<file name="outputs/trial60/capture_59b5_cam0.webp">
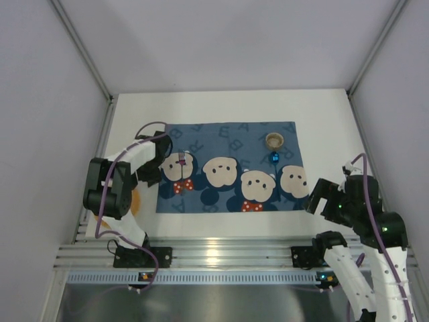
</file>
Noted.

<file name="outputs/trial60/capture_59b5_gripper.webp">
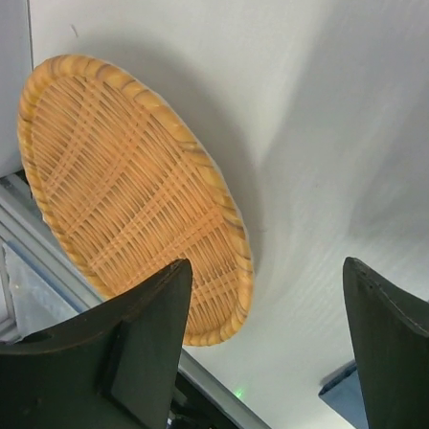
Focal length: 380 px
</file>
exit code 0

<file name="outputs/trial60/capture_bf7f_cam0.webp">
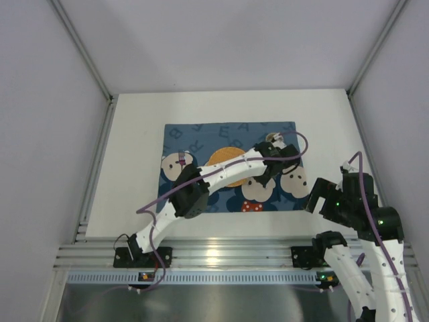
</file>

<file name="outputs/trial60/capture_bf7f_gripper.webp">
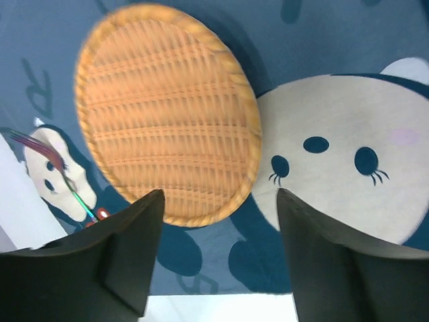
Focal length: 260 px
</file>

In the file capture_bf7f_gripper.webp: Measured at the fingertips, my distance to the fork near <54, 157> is 27.8 cm.
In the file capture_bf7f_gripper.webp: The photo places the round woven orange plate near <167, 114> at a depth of 21.4 cm.
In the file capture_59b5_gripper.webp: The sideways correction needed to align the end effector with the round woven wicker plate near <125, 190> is 8.2 cm to the left.
